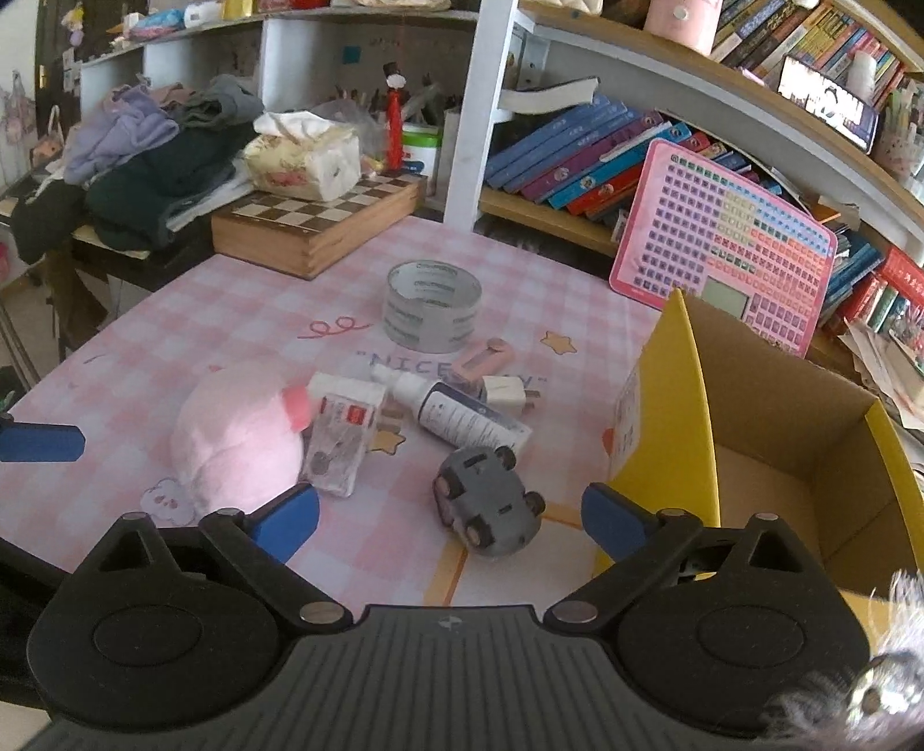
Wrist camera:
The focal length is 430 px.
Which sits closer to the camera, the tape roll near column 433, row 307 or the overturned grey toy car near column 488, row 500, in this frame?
overturned grey toy car

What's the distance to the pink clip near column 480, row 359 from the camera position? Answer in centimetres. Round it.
36

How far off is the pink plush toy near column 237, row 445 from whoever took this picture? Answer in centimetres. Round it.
19

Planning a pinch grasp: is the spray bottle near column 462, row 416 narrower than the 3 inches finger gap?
yes

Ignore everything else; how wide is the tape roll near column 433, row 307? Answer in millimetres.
78

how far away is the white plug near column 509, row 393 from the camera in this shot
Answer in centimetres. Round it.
30

